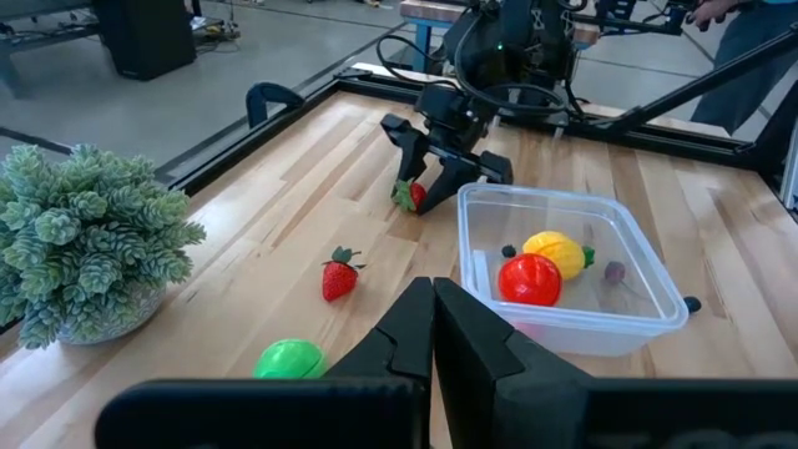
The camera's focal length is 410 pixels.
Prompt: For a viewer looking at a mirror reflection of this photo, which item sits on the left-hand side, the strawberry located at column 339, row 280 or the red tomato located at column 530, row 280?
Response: the red tomato

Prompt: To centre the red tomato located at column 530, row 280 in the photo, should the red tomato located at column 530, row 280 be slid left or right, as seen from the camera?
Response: left

